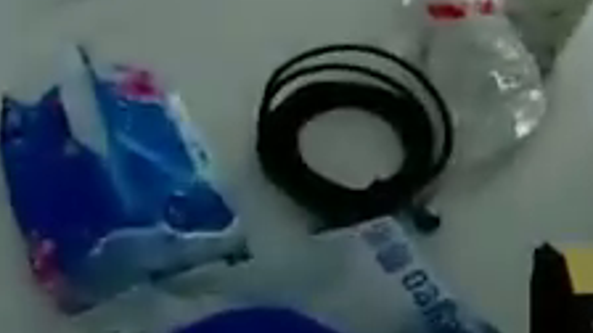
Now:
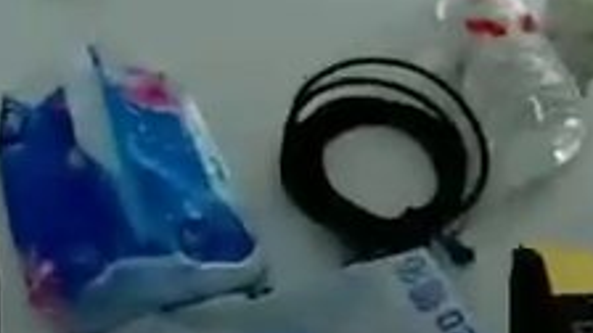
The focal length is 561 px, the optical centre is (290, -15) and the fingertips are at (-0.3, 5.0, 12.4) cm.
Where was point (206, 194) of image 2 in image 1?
[190, 174]
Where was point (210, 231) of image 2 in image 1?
[193, 206]
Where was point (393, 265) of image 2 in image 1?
[361, 231]
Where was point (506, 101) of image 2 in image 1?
[469, 79]
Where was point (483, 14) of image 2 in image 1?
out of view
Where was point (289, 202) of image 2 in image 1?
[266, 178]
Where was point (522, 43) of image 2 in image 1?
[482, 24]
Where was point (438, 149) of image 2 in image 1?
[405, 126]
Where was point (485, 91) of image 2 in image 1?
[449, 70]
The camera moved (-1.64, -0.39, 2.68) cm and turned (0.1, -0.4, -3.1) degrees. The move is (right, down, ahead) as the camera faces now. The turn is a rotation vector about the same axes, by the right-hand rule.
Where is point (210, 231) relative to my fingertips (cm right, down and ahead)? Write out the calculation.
In image 1: (193, 206)
Lens distortion: too large to triangulate
Depth ~ 22.7 cm
Right of the camera ~ -3.5 cm
Down from the camera ~ 10.8 cm
From the fingertips = (right, down, depth) - fingertips = (-3.5, 10.8, 22.7) - (-0.3, 5.0, 12.4) = (-3.2, 5.8, 10.3) cm
Is that point where the fingertips would close? no
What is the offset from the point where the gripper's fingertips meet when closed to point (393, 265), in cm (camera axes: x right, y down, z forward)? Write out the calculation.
In image 1: (361, 231)
Lens distortion: too large to triangulate
Depth ~ 23.0 cm
Right of the camera ~ 4.7 cm
Down from the camera ~ 12.8 cm
From the fingertips = (right, down, depth) - fingertips = (4.7, 12.8, 23.0) - (-0.3, 5.0, 12.4) = (5.0, 7.8, 10.6) cm
Is that point where the fingertips would close? no
